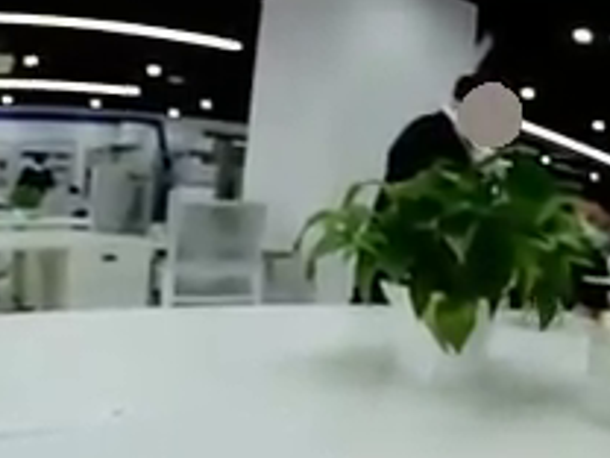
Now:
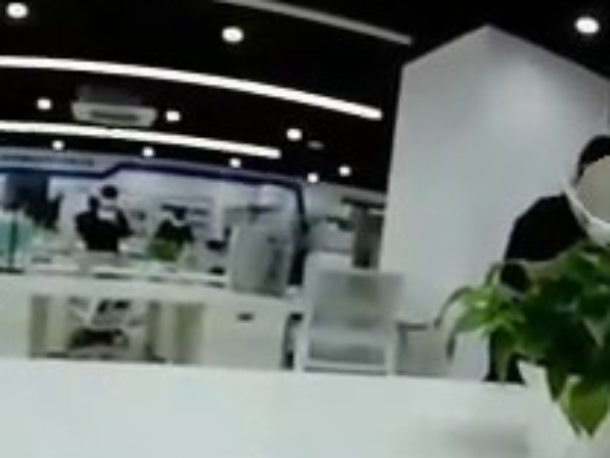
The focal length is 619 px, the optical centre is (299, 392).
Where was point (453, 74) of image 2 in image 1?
[314, 3]
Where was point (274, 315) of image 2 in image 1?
[138, 253]
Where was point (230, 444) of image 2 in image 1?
[95, 388]
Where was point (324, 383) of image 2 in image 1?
[192, 318]
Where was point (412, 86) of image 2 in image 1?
[272, 17]
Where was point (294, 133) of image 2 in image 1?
[154, 69]
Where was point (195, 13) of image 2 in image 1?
out of view
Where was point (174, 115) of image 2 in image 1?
[32, 60]
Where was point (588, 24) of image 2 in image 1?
out of view
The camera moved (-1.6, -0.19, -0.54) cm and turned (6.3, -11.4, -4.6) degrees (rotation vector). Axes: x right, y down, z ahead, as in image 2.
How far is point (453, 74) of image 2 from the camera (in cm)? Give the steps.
Match in image 1: (314, 3)
Lens distortion: too large to triangulate
Depth ≈ 323.2 cm
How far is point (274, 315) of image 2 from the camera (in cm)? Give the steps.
Match in image 1: (138, 253)
Lens distortion: too large to triangulate
Depth ≈ 288.8 cm
